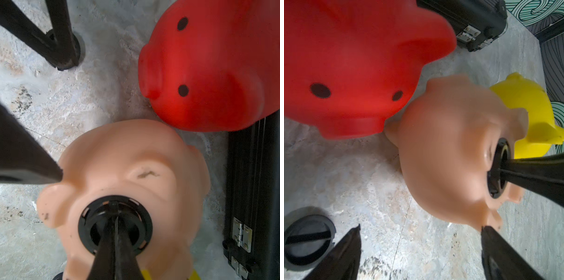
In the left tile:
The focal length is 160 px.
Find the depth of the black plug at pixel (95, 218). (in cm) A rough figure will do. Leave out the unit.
9
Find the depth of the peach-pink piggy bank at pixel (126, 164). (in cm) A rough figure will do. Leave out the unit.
9
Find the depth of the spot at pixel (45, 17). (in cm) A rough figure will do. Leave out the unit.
13
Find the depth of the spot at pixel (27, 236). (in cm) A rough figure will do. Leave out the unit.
16
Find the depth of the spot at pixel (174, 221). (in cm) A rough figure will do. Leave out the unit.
10
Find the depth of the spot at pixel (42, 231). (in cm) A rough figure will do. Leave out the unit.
17
